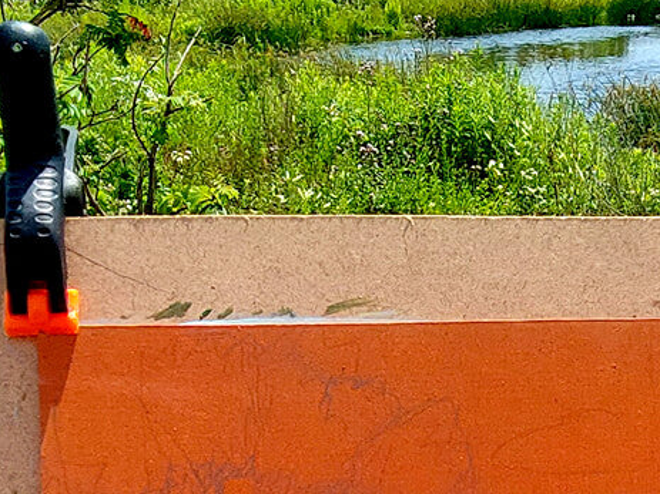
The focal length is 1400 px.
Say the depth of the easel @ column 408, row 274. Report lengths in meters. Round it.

approximately 0.47 meters

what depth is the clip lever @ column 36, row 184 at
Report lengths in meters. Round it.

approximately 0.44 meters

